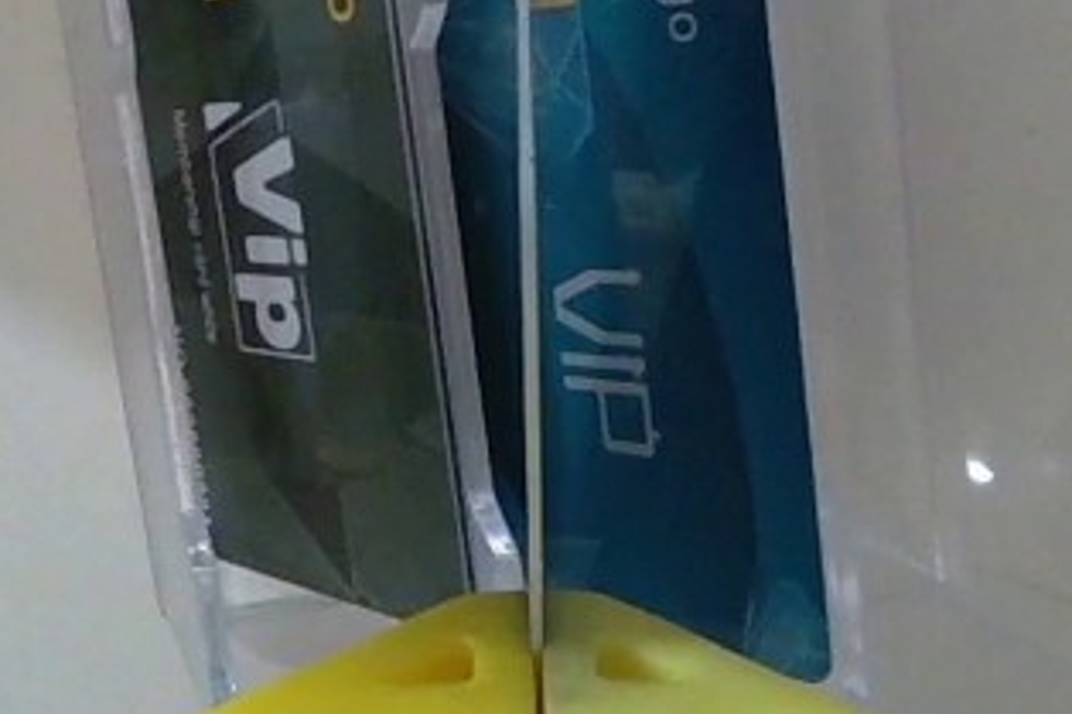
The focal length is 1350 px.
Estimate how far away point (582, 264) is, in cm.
13.1
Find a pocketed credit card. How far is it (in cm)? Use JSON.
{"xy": [677, 421], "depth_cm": 12.9}
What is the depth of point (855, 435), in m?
0.186
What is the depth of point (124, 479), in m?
0.185
